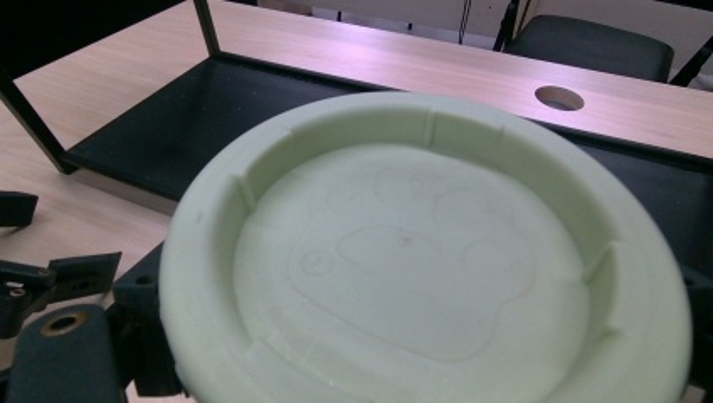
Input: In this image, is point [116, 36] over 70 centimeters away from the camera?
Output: no
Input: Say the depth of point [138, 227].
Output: Point [138, 227] sits about 26.0 centimeters away.
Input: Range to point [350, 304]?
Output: Its depth is about 7.5 centimeters.
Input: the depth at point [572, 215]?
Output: Roughly 8.7 centimeters.
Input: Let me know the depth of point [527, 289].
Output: The depth is 7.8 centimeters.
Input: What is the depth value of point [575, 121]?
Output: Roughly 36.1 centimeters from the viewpoint.
